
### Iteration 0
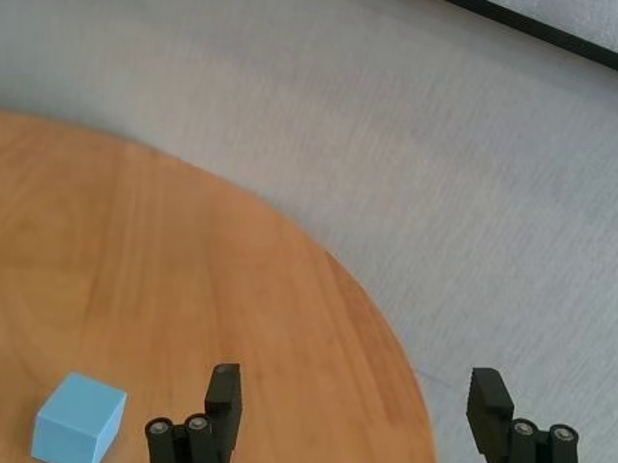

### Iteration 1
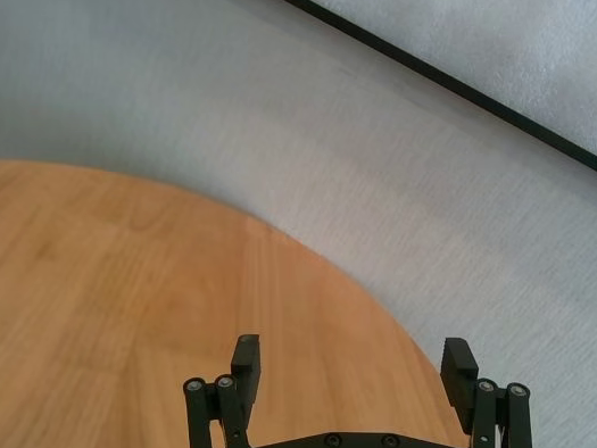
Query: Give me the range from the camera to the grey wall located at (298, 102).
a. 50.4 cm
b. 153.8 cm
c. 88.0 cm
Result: a.
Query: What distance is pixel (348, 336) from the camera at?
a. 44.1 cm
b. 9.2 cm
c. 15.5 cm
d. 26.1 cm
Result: a.
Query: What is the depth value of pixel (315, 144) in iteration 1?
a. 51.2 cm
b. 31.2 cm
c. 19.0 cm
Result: a.
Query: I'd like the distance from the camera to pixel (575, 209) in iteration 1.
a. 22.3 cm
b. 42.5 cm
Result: b.
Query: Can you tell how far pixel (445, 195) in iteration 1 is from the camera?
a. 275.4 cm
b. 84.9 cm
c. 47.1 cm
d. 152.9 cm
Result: c.
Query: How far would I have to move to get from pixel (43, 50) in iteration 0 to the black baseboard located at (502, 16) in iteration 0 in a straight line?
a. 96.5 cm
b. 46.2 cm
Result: b.
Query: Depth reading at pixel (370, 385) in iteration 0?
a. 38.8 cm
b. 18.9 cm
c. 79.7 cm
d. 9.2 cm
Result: a.
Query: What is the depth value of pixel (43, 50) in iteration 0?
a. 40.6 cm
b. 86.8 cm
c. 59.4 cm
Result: c.
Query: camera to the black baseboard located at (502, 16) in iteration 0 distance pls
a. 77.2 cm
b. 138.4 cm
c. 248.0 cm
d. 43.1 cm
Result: d.
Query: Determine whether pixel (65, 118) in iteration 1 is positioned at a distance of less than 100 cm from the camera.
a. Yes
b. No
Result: a.
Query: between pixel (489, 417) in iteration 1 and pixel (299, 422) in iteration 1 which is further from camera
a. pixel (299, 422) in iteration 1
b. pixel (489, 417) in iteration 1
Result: a.
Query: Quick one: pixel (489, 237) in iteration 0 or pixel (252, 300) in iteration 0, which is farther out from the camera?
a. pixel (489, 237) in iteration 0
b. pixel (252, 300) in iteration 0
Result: a.
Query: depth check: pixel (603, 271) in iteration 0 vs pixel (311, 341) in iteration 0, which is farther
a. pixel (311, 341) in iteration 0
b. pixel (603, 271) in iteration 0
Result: b.
